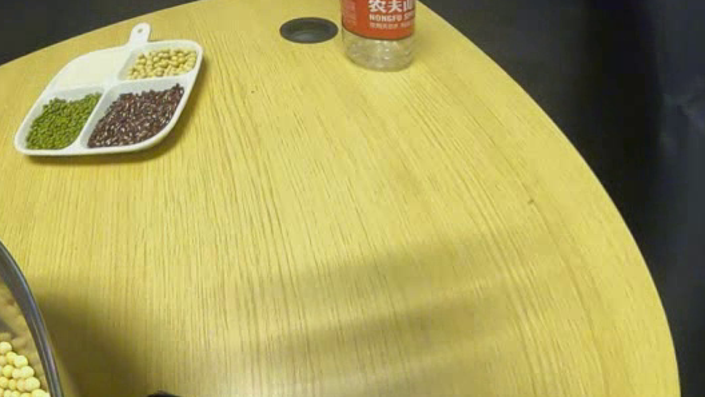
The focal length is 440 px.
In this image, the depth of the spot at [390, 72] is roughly 14.0 inches.
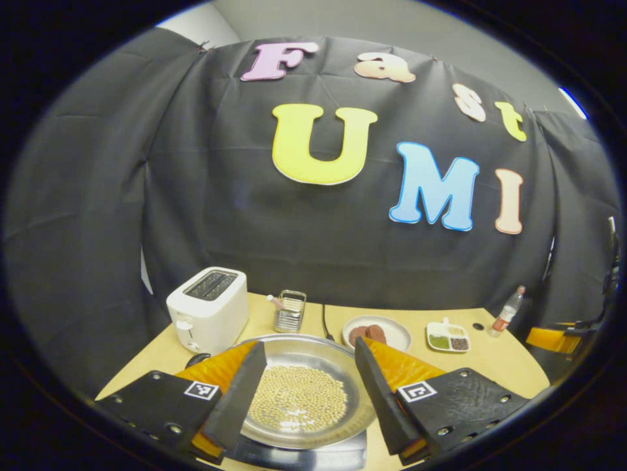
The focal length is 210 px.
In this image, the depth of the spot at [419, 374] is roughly 3.0 inches.
